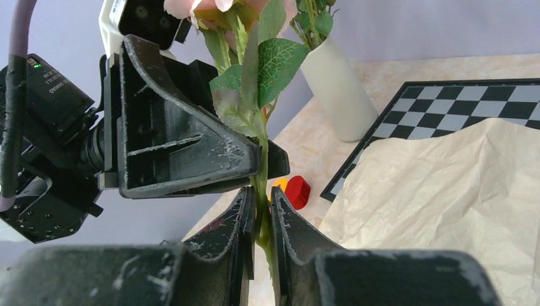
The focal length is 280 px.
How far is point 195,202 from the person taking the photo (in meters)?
0.779

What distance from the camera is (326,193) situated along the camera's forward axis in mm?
506

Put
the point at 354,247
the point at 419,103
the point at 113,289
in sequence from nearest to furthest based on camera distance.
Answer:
the point at 113,289
the point at 354,247
the point at 419,103

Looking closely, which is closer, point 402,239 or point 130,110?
point 130,110

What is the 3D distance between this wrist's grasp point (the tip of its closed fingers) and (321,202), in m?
0.398

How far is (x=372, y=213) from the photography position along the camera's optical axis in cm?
41.9

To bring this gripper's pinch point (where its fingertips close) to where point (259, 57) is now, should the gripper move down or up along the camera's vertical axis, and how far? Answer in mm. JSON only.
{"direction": "up", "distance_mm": 68}

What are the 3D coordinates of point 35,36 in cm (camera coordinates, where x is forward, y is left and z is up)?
(52.3, 45.1, 22.7)

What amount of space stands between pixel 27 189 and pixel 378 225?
1.338ft

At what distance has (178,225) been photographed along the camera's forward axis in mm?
773

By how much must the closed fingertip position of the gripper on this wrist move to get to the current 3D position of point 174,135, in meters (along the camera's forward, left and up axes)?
(0.003, 0.049, 0.031)

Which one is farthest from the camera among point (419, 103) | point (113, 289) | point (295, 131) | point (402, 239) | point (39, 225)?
point (295, 131)

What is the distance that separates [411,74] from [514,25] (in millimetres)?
188

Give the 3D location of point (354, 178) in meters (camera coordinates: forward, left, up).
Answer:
(0.473, -0.145, -0.041)

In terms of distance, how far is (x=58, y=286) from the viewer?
1.21 inches

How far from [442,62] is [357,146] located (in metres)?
0.278

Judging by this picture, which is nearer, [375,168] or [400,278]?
[400,278]

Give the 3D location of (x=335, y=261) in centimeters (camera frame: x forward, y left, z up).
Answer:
(3.3, -0.8, -1.3)

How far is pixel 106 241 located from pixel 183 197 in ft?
0.692

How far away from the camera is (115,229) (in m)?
0.689

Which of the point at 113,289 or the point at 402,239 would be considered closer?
the point at 113,289

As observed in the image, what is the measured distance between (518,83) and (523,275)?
12.30 inches

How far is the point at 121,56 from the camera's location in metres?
0.166

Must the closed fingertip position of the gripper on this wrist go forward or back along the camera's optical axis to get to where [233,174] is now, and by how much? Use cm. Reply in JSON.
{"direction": "back", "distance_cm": 2.4}

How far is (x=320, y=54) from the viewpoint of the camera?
0.474 meters

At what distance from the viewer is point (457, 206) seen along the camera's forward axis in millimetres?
327

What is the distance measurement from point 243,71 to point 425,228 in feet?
1.068
